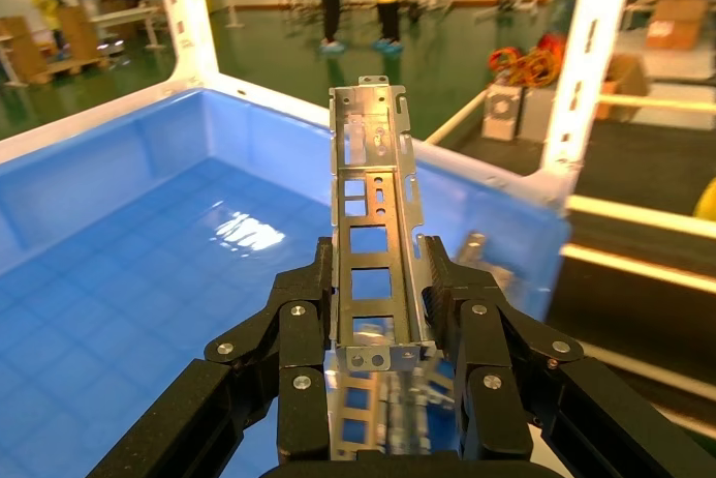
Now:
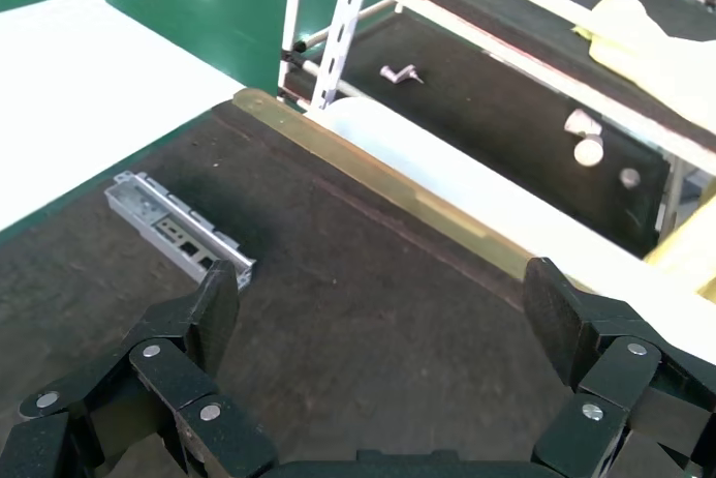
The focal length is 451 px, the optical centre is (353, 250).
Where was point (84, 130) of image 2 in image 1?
out of view
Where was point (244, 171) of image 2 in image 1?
out of view
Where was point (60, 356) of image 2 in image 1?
out of view
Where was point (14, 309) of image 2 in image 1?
out of view
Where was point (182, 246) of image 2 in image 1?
out of view
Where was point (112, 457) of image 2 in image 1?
on the gripper
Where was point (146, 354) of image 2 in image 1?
on the gripper
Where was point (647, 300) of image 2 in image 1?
out of view
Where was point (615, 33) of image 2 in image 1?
out of view
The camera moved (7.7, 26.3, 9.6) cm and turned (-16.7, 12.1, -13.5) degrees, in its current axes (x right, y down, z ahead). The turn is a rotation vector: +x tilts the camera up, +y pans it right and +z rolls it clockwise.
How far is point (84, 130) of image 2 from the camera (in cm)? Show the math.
Same point in image 1: out of view, so can't triangulate
Estimated depth ~ 48.8 cm
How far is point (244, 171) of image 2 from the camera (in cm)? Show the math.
Same point in image 1: out of view, so can't triangulate
Estimated depth ~ 41.4 cm
